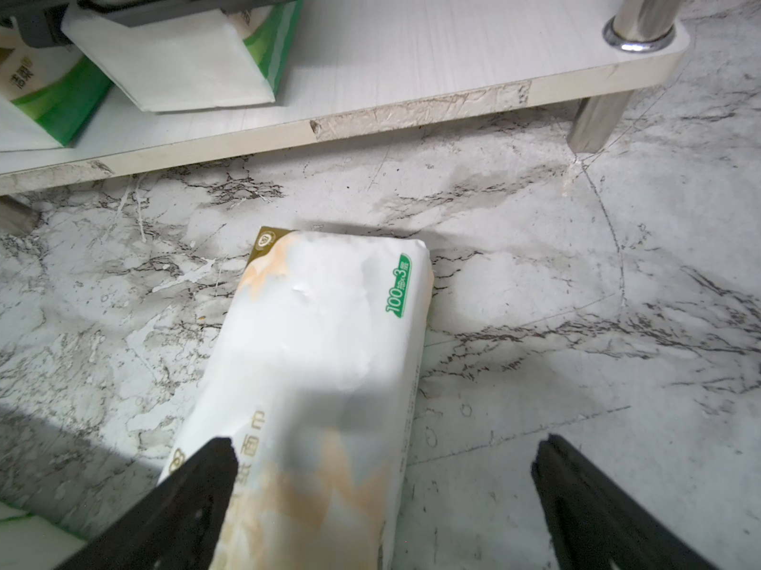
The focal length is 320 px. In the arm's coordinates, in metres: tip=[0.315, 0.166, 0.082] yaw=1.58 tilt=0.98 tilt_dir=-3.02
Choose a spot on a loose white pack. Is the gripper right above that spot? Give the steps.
Loose white pack: at (316, 369)
Where the gripper would land: (397, 460)
Gap right in the picture ≈ -0.030 m
Gap up in the picture ≈ 0.029 m
Picture right, in the arm's axes = (cos(yaw), sin(yaw)) = (cos(1.58), sin(1.58)) = (-0.009, 1.000)
Picture up, in the arm's axes = (-sin(yaw), cos(yaw)) = (-1.000, -0.009)
Move = gap right × picture right + gap up × picture up = -0.030 × (-0.009, 1.000) + 0.029 × (-1.000, -0.009) = (-0.029, -0.030) m
New position = tip + move = (0.315, 0.166) + (-0.029, -0.030) = (0.286, 0.136) m
Distance to move = √((-0.029)² + (-0.030)²) = 0.042 m
Lined up (within 0.02 m)? 0.042 ≥ 0.02, so no
